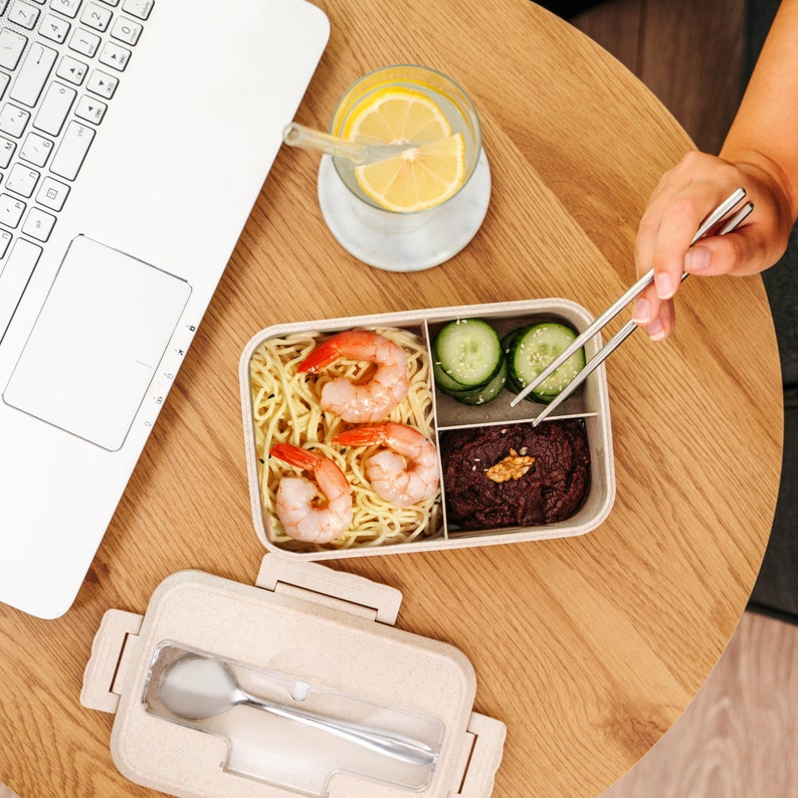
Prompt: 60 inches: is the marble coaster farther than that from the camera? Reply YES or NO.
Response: NO.

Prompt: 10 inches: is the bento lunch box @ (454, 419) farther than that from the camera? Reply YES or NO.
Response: YES.

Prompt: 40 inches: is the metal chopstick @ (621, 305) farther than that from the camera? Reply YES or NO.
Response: NO.

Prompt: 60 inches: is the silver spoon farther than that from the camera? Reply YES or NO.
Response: NO.

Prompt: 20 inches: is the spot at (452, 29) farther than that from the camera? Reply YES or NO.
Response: YES.

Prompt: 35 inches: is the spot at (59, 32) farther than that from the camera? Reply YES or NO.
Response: NO.

